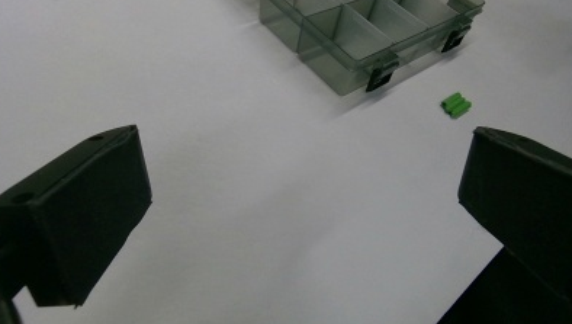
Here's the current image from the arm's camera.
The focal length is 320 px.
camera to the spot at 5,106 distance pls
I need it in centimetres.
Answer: The z-distance from the camera to the spot at 5,106 is 21.8 cm.
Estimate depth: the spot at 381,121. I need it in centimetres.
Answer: The depth of the spot at 381,121 is 26.6 cm.
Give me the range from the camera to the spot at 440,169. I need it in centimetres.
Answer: The z-distance from the camera to the spot at 440,169 is 24.7 cm.
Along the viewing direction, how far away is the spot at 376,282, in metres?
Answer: The camera sees the spot at 376,282 at a depth of 0.190 m.
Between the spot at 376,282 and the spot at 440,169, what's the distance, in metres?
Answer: The segment joining the spot at 376,282 and the spot at 440,169 has a length of 0.110 m.
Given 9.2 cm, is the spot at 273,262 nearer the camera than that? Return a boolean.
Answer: False
